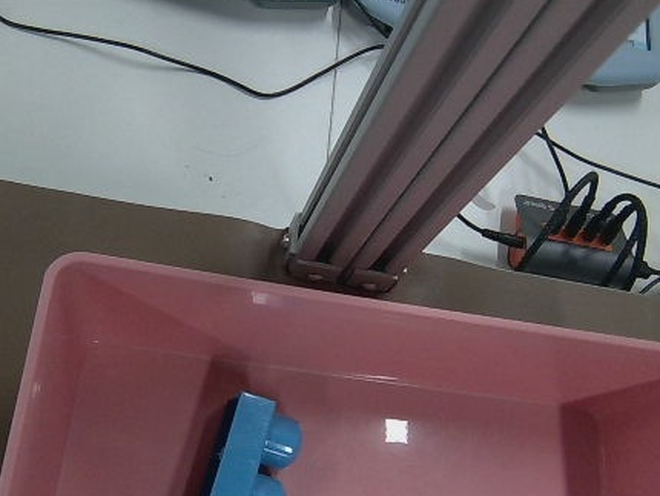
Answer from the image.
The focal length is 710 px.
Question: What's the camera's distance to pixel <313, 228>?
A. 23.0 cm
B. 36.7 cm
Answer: B

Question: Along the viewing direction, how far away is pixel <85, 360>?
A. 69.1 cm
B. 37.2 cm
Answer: B

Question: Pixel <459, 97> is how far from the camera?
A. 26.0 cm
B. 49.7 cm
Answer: A

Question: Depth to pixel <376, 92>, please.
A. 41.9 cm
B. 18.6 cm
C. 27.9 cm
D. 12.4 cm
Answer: C

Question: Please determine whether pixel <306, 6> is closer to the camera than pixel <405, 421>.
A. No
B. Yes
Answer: A

